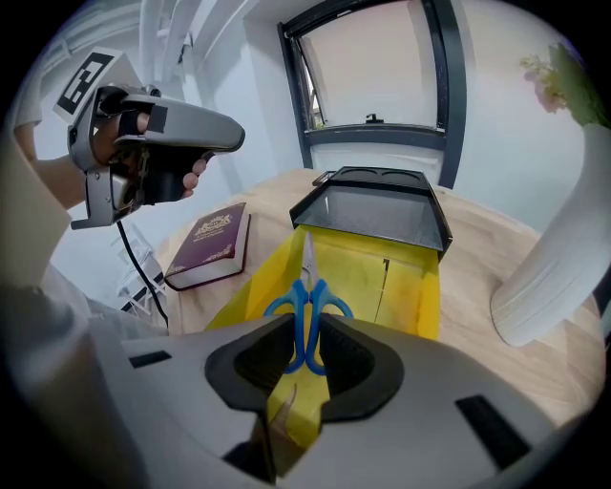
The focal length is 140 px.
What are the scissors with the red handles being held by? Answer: The scissors' handles are blue, not red, and they are between the black jaws of the gripper.
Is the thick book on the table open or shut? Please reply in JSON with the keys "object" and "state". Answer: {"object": "book", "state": "shut"}
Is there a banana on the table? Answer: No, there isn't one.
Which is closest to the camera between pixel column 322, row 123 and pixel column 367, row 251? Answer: pixel column 367, row 251
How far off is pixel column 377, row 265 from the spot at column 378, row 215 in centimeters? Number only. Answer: 7.2
